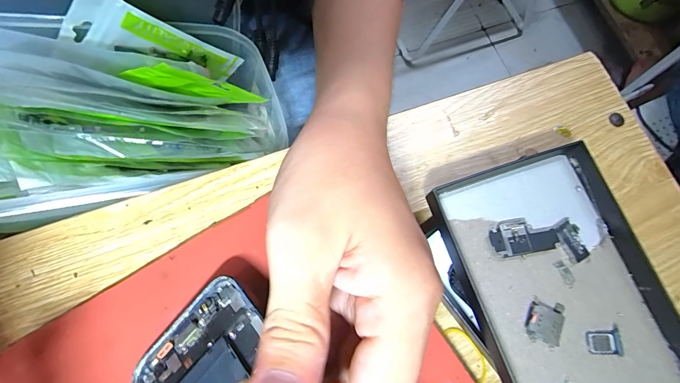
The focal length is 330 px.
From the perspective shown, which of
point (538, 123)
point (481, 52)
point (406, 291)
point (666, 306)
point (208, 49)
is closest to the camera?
point (406, 291)

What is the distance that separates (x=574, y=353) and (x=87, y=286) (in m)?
0.259

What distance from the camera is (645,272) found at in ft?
0.568

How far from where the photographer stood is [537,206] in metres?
0.188

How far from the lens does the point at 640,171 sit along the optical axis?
0.719 ft

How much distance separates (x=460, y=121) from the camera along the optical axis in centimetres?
21.9

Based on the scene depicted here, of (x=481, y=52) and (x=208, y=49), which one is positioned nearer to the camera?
(x=208, y=49)

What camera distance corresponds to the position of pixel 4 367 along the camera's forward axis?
15.8cm

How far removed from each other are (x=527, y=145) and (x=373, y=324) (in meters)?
0.176

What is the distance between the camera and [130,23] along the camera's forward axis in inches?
9.07

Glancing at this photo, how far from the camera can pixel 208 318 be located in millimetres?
158

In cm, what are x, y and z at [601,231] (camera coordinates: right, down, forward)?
(14.8, 2.3, 18.5)

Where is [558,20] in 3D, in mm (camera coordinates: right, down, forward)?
(788, -617, 1176)

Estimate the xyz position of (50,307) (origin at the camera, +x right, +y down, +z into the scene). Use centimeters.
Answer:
(-15.4, 6.2, 17.3)

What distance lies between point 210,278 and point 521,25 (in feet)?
4.481

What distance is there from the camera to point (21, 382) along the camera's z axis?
0.157 m

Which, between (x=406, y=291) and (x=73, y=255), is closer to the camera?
(x=406, y=291)

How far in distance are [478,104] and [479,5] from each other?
3.989ft

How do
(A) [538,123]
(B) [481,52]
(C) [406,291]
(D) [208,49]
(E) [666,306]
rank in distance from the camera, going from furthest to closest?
(B) [481,52]
(D) [208,49]
(A) [538,123]
(E) [666,306]
(C) [406,291]

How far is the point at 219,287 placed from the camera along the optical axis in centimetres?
16.1

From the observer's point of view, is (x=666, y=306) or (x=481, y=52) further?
(x=481, y=52)

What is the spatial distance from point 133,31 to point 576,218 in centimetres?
31.7

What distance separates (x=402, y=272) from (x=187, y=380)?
0.116m
